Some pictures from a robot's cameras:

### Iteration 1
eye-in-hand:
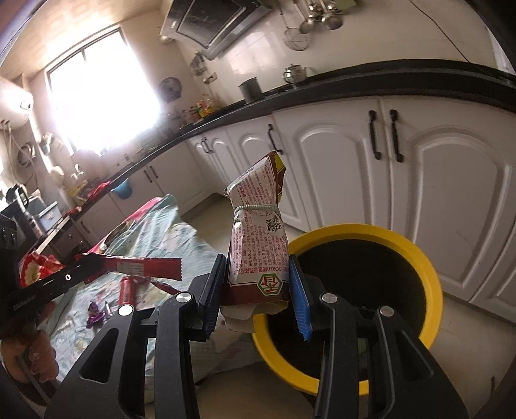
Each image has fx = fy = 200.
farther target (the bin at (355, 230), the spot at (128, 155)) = spot at (128, 155)
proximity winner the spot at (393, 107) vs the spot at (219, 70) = spot at (393, 107)
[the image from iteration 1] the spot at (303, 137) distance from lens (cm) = 59.5
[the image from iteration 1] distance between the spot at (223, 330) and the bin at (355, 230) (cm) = 25.8

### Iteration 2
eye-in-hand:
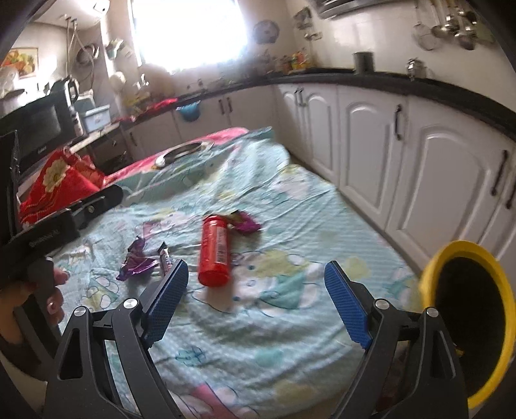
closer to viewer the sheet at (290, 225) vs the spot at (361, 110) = sheet at (290, 225)
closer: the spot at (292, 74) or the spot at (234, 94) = spot at (292, 74)
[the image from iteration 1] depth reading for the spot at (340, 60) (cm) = 73.1

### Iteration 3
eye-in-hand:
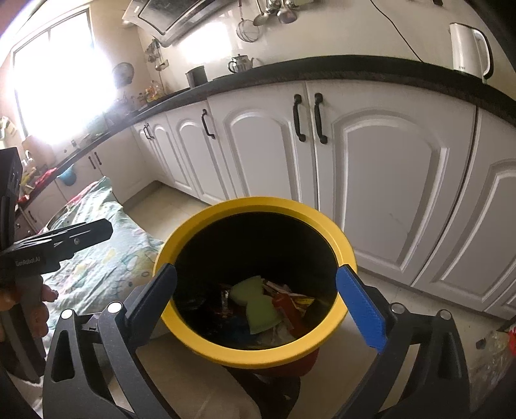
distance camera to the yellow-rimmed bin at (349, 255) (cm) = 23.5
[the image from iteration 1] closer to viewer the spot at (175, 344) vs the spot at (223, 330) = spot at (175, 344)
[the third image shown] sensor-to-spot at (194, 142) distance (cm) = 84.6
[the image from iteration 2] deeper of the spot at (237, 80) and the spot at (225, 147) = spot at (237, 80)
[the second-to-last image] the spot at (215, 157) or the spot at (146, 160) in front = spot at (215, 157)
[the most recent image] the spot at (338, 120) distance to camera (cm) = 38.7
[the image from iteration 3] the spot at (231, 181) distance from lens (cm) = 84.5
